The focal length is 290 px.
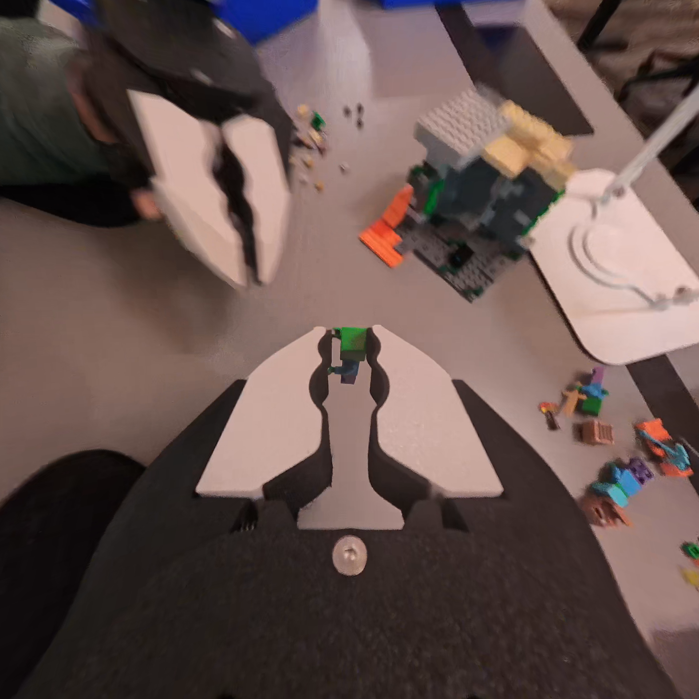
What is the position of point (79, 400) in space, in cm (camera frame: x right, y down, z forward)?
(-21.3, 4.0, 23.1)

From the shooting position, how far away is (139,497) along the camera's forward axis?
62mm

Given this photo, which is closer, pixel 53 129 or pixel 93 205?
pixel 53 129

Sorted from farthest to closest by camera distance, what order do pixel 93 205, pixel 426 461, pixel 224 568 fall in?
1. pixel 93 205
2. pixel 426 461
3. pixel 224 568

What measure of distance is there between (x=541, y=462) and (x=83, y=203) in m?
0.399

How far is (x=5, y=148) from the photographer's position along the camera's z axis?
23.9 cm

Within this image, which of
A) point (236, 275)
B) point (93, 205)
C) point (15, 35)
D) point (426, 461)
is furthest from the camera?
point (93, 205)

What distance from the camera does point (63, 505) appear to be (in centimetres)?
19.1

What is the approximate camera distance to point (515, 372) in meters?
0.266

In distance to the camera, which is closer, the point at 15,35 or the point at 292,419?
the point at 292,419

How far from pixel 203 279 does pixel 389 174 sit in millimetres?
237

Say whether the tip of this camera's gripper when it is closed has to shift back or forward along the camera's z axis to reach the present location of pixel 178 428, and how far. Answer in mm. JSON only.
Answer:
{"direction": "forward", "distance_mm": 86}

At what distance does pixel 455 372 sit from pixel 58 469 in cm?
30.6

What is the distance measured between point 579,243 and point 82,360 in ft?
1.595

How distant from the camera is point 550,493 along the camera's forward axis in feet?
0.206

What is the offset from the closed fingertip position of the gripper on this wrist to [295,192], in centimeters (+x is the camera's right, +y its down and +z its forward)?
(-5.9, -16.2, 17.5)

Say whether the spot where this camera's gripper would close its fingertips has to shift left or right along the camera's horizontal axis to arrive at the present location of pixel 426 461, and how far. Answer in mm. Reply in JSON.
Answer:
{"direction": "right", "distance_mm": 18}

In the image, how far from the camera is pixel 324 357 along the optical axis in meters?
0.113

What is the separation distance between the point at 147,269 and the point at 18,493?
0.624ft

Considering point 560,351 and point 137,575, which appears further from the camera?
point 560,351

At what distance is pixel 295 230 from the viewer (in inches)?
11.89

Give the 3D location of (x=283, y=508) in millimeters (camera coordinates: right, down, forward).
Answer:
(-13, 32, 59)

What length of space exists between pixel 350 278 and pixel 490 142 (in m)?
0.156

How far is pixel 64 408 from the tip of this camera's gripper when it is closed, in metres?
0.244

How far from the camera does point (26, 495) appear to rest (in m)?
0.192

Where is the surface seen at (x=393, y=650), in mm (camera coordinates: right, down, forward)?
(6, 41, 40)

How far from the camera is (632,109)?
1.592 m
